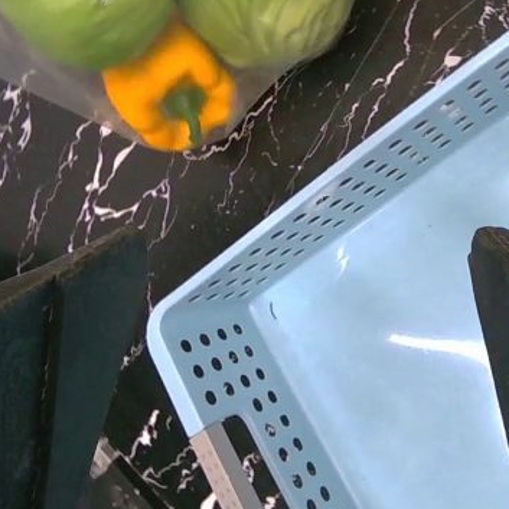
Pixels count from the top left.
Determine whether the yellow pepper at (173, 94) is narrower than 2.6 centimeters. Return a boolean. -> False
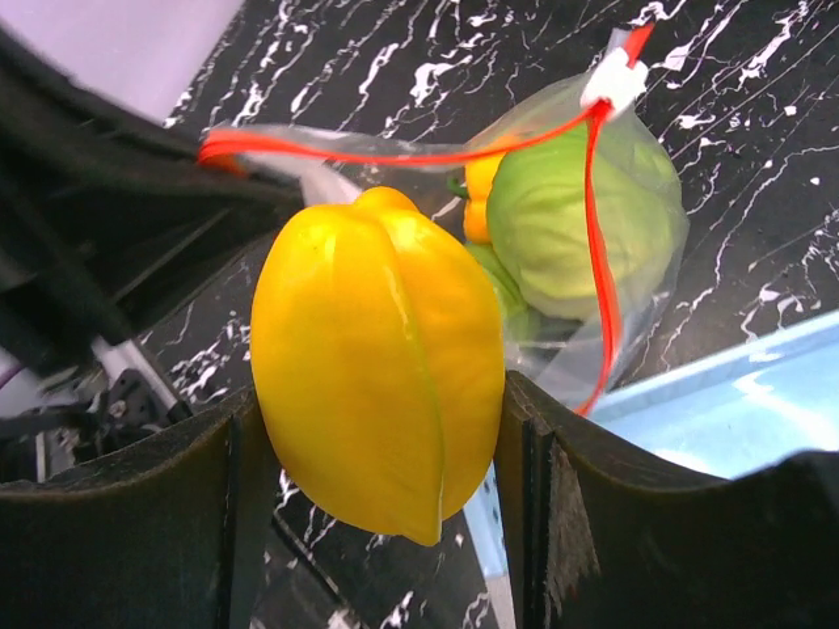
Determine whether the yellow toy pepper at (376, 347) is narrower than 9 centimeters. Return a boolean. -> True
